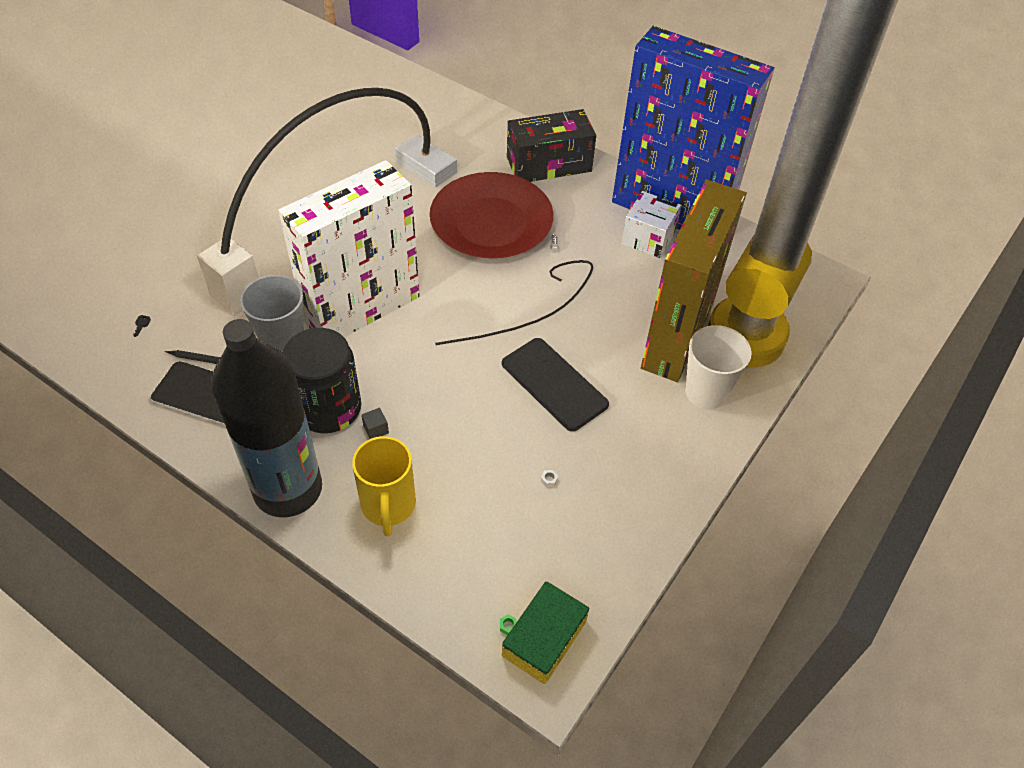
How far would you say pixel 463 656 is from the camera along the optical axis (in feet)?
3.551

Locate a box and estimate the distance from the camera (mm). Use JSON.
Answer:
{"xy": [651, 224], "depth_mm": 1426}

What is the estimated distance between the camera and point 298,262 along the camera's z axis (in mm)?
1239

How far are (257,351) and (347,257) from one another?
11.95 inches

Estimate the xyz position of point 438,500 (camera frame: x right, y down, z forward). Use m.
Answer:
(-0.093, 0.148, 1.202)

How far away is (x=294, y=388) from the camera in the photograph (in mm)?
1029

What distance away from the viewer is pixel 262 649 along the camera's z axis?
5.907 feet

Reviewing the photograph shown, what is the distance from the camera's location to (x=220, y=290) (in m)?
1.344

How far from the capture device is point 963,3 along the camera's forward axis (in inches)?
125.83

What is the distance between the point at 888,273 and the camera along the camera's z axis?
7.993 feet

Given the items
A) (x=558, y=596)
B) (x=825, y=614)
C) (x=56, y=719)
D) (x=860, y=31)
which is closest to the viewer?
(x=825, y=614)

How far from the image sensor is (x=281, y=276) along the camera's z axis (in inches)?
50.79

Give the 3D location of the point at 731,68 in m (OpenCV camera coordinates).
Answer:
(0.296, -0.426, 1.281)

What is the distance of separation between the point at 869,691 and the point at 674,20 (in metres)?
2.194

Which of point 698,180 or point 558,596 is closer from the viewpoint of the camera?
point 558,596

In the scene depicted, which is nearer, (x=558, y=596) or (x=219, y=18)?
(x=558, y=596)

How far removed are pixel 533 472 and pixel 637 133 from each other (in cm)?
54.4

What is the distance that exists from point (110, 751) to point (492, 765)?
2.224 ft
